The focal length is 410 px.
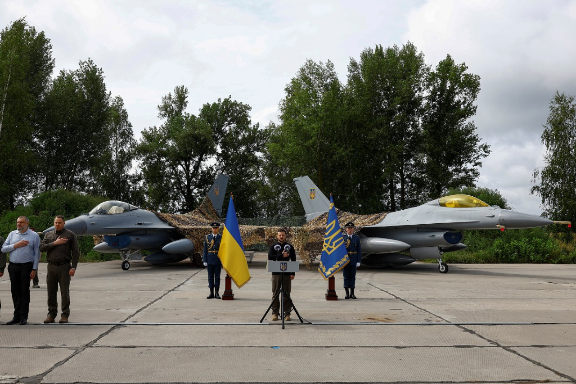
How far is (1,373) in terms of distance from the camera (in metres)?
3.82

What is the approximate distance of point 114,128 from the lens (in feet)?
135

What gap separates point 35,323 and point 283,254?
12.8 feet

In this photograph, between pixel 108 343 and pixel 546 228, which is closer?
pixel 108 343

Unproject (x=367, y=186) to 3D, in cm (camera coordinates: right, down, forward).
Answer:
(709, -48, 3622)

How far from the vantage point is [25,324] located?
6.04 metres

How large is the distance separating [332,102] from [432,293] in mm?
26045

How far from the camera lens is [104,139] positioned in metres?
38.1

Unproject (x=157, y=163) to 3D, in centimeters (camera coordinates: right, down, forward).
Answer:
(-1198, -264, 3719)

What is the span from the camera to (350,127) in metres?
35.9

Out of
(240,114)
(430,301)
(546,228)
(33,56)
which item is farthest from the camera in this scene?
(240,114)

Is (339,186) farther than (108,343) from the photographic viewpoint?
Yes

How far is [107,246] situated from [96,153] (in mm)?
24850

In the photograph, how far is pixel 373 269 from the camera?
16.7 meters

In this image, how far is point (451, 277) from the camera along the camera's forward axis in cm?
1327

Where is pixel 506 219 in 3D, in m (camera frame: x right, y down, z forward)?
(6.89, 0.86, 12.78)

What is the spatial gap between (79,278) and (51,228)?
2263mm

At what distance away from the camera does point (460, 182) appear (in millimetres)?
33125

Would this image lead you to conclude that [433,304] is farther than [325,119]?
No

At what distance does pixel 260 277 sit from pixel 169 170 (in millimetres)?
26674

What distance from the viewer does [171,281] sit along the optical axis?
12.2 metres

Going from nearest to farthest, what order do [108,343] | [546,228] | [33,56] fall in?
[108,343] < [546,228] < [33,56]

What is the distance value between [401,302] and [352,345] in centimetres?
372
